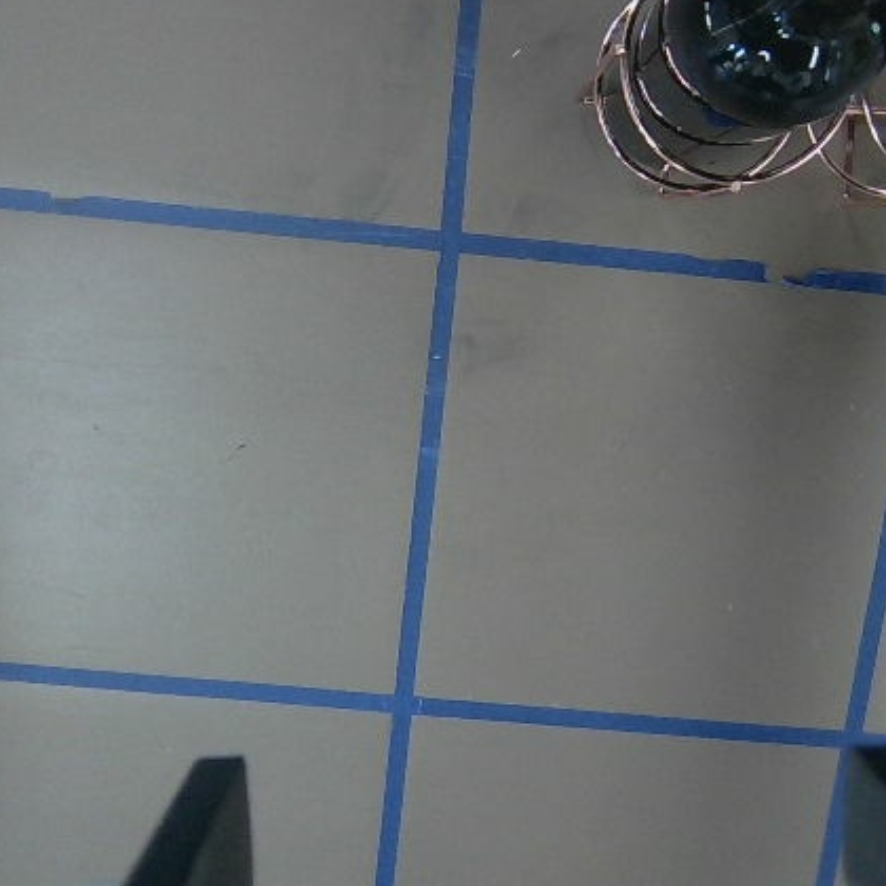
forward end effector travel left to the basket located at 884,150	293 millimetres
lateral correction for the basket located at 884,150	right
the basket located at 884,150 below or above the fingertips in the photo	above
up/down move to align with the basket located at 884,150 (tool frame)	150 millimetres up
